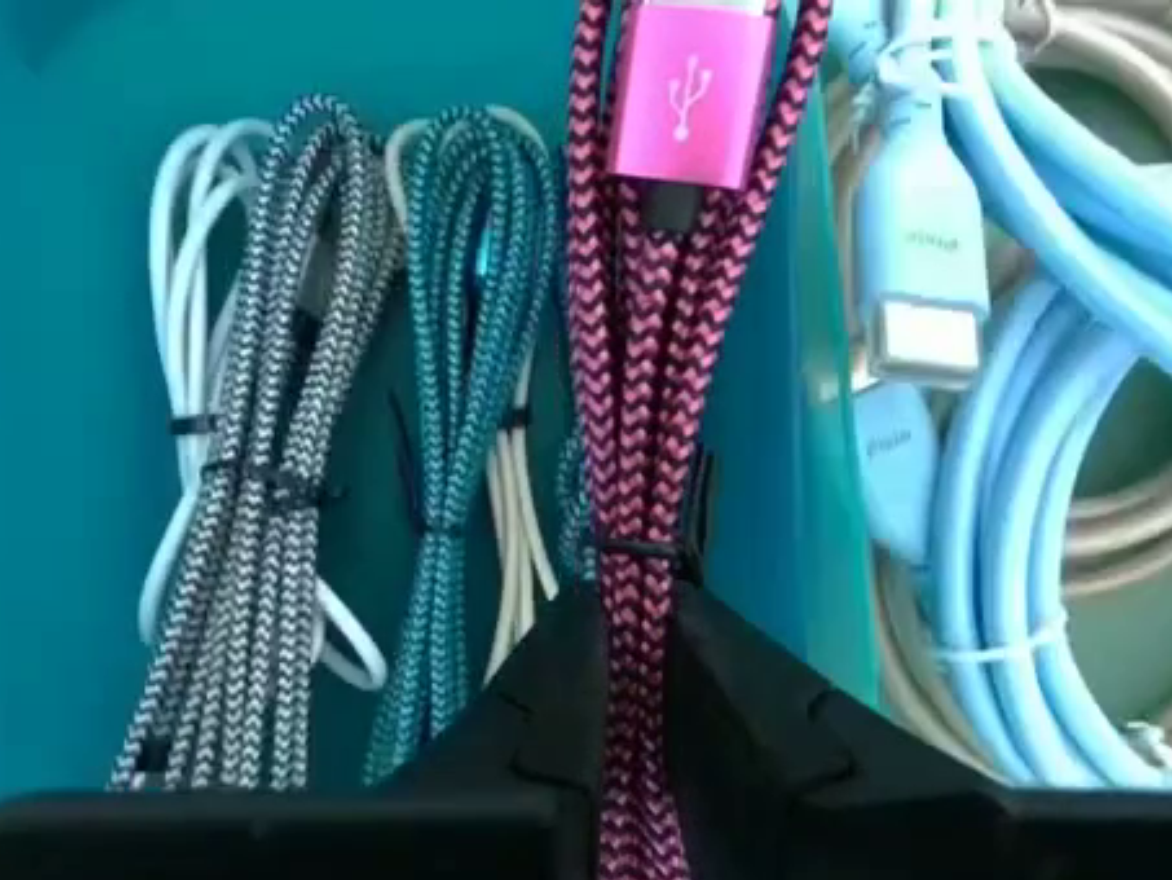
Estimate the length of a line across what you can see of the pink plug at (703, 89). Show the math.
Real span ≈ 1.5 cm
Edges: (622, 78), (760, 98)
Apparent span = √((760 − 622)² + (98 − 78)²) = 139 px
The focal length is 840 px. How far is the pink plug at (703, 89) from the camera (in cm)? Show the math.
Depth = focal length × real span / apparent span = 840 × 1.5 / 139 = 9.1 cm
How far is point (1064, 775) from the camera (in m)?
0.147
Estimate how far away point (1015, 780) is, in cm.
15.2
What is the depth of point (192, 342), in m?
0.167
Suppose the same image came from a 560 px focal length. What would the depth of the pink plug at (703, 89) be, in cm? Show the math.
Depth = focal length × real span / apparent span = 560 × 1.5 / 139 = 6.0 cm
